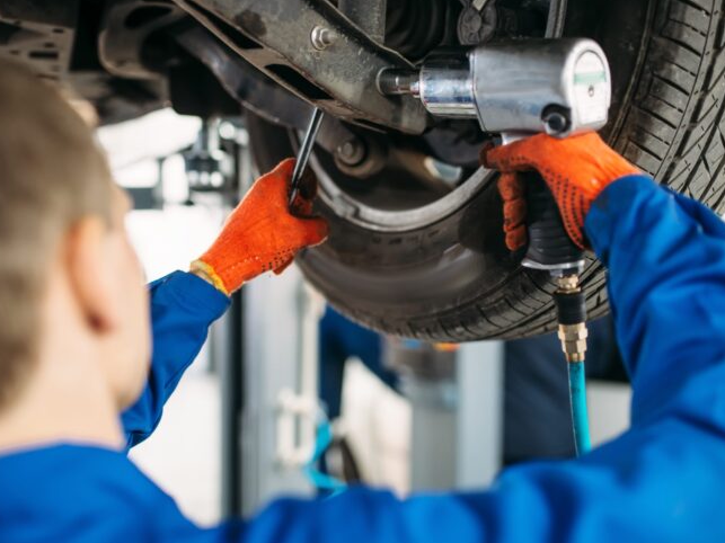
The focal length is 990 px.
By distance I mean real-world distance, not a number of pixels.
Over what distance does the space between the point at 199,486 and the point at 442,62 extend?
3.02 meters

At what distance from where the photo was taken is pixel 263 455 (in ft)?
8.91

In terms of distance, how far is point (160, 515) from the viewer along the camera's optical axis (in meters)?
0.62

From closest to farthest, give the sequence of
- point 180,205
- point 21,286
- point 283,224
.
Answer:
1. point 21,286
2. point 283,224
3. point 180,205

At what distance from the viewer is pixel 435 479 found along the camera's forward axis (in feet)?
9.69

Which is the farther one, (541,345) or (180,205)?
(541,345)

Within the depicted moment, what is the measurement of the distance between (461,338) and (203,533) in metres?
0.60

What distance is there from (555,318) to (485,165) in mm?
275

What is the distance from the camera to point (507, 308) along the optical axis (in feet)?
3.43

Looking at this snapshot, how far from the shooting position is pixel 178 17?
1.29 m

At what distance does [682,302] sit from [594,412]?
2232mm

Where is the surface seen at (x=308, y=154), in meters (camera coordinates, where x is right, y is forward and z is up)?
(-0.06, 1.07, 0.13)

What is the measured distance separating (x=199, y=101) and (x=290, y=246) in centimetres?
48

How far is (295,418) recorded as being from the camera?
277 cm

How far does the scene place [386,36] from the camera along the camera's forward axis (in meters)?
1.08

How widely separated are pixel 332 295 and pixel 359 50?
45cm

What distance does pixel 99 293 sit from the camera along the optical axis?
580 mm

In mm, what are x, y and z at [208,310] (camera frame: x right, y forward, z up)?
(-157, 1001, -40)

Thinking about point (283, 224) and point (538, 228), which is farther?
point (283, 224)

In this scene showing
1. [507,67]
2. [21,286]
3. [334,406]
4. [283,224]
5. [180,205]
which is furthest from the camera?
[334,406]

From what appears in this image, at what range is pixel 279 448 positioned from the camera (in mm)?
2746

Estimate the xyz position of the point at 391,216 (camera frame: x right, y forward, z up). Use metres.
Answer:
(0.03, 1.16, 0.06)

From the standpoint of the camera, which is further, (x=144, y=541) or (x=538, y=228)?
(x=538, y=228)
